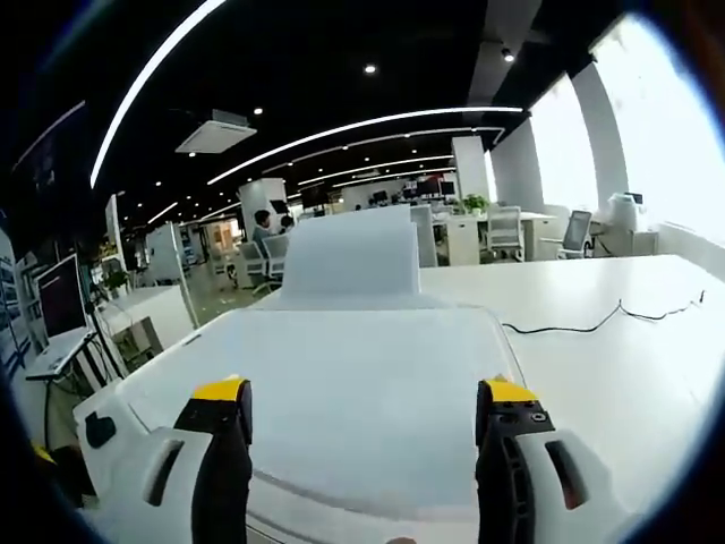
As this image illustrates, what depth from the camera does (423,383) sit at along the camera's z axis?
6.12 inches

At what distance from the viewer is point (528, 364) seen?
0.316m

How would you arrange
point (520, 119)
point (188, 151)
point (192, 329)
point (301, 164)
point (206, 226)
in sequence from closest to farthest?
point (192, 329)
point (188, 151)
point (520, 119)
point (206, 226)
point (301, 164)

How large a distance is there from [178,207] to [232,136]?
302.1 centimetres

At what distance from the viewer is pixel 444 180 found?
5064mm

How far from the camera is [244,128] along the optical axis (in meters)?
2.539

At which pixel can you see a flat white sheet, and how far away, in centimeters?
(363, 385), 16.5 centimeters

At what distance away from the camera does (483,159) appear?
4.520 meters

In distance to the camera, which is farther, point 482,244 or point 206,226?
point 206,226

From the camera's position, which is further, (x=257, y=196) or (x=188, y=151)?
(x=257, y=196)

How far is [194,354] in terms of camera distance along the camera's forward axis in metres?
0.230

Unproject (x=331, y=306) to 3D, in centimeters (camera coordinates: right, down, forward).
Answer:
(-4.4, 4.3, 32.4)

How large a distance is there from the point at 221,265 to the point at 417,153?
487.9 cm

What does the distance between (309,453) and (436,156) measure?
5.886m

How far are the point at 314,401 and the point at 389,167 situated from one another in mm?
5452

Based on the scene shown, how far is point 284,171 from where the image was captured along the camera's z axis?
499.7cm

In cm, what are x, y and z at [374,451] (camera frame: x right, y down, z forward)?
(0.6, 9.7, 10.5)

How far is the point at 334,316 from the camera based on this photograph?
29.5 centimetres

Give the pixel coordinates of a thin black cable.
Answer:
[600,323]
